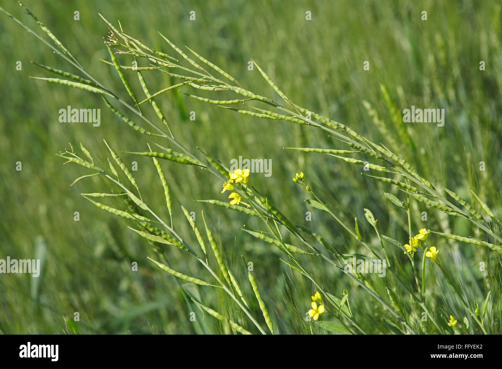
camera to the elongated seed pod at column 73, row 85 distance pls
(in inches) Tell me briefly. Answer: Somewhere near 13.9 in.
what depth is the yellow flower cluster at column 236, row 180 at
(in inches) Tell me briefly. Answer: Maybe 13.0 in.
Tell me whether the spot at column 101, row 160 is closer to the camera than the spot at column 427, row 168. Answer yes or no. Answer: Yes.
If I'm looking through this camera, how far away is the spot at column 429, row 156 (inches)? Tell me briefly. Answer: It's roughly 17.9 in from the lens.
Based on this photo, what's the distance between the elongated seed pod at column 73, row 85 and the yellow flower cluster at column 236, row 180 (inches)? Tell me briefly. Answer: Roughly 4.9 in.
